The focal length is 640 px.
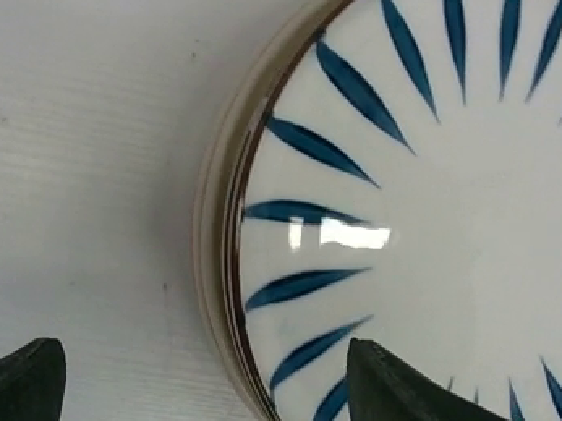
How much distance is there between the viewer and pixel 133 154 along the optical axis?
248mm

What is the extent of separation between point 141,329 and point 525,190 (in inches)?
6.06

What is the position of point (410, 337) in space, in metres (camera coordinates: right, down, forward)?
(0.045, 0.045, 0.222)

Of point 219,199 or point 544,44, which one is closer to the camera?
point 219,199

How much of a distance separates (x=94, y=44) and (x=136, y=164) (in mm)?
47

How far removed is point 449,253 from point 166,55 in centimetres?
13.0

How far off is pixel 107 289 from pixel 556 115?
0.583 ft

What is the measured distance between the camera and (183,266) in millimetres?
254

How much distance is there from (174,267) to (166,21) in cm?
9.6

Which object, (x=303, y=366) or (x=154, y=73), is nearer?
(x=303, y=366)

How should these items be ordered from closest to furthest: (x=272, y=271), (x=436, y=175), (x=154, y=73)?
(x=272, y=271) < (x=436, y=175) < (x=154, y=73)

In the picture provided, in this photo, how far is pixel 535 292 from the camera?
0.783ft

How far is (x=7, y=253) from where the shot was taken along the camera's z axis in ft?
0.765

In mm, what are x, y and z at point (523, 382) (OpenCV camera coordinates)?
(90, 64, 236)

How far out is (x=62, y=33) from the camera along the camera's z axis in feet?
0.784

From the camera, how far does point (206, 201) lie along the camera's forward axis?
0.221 m

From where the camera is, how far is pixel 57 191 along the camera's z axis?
239mm

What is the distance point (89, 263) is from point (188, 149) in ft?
0.195

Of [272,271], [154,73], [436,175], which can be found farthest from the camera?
[154,73]

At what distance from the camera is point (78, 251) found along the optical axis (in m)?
0.242

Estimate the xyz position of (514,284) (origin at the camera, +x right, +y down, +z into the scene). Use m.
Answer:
(0.084, 0.027, 0.236)

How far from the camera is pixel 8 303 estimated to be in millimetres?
234
